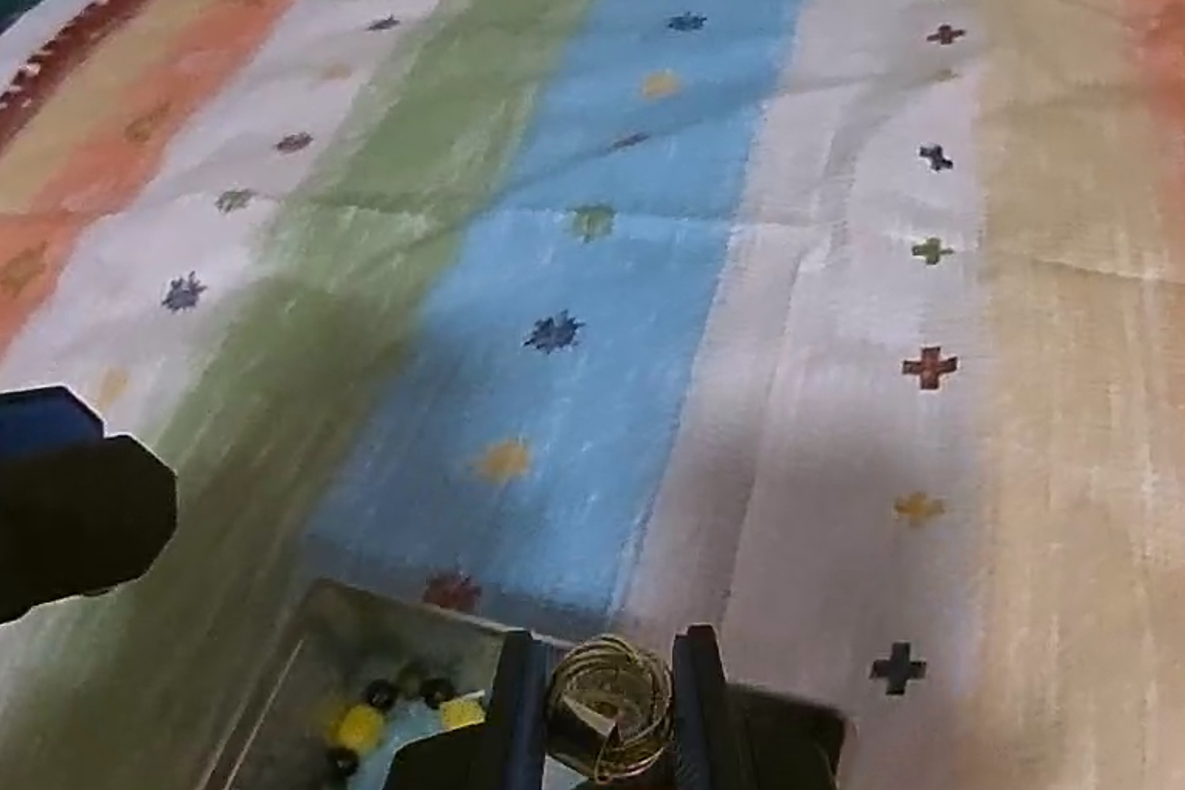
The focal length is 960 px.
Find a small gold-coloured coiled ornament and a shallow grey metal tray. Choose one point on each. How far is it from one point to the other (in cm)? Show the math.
Small gold-coloured coiled ornament: pixel (612, 708), depth: about 12.0 cm
Shallow grey metal tray: pixel (380, 651), depth: about 25.7 cm
Gap across the image: about 7.1 cm
Depth gap = 25.7 - 12.0 = 13.7 cm
Straight-line distance = sqrt(gap across the image^2 + depth gap^2) = sqrt(7.1^2 + 13.7^2) = 15.4 cm
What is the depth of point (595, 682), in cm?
12.2
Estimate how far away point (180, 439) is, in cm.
35.5
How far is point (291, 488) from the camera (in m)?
0.335
